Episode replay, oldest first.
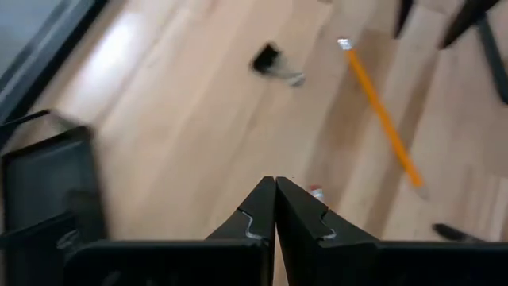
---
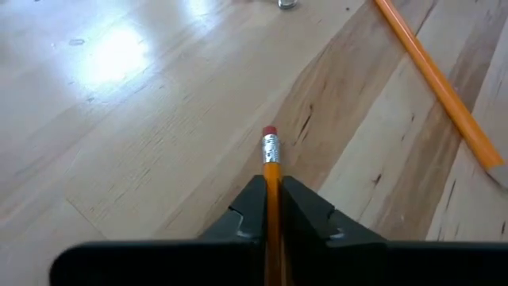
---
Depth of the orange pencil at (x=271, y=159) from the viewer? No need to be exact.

107 mm

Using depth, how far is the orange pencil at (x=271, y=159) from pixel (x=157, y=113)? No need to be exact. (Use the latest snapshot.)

62 mm

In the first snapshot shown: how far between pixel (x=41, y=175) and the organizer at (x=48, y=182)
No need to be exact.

13 mm

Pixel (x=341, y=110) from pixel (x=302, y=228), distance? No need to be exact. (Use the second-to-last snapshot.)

229 mm

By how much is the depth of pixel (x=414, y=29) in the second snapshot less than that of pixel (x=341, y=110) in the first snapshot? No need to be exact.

119 mm

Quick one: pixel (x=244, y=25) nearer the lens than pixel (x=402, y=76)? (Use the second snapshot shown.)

No

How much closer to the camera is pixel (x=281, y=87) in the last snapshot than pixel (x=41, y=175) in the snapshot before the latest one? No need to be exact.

141 mm

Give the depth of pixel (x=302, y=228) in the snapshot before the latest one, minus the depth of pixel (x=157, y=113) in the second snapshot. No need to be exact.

-60 mm

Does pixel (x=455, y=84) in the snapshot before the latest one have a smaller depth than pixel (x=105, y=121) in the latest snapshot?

No

